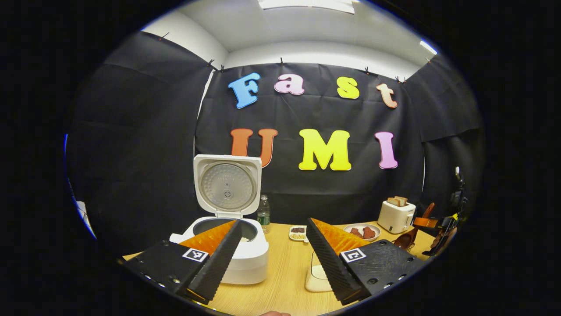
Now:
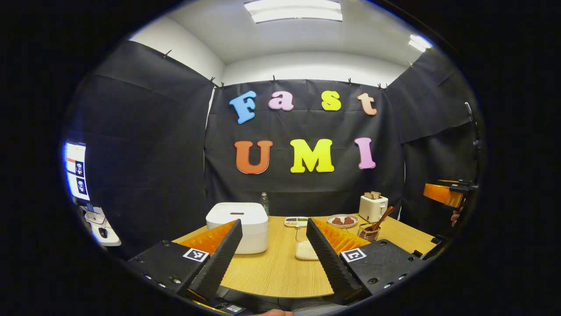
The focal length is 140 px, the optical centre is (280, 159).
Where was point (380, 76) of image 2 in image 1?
[396, 70]
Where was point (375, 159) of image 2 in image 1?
[397, 157]
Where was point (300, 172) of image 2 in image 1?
[310, 169]
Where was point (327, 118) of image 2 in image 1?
[344, 107]
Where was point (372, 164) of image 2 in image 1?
[394, 163]
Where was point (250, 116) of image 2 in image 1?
[252, 100]
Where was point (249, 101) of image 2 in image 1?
[251, 84]
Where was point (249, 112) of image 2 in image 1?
[250, 95]
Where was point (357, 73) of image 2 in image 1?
[373, 64]
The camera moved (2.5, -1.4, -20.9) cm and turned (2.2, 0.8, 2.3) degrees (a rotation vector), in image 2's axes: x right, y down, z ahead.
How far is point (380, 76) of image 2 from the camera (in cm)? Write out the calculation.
Same point in image 1: (396, 70)
Lens distortion: too large to triangulate
Depth by eye ≈ 106.4 cm
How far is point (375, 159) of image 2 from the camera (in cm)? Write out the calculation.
Same point in image 1: (397, 157)
Lens distortion: too large to triangulate
Depth by eye ≈ 92.9 cm
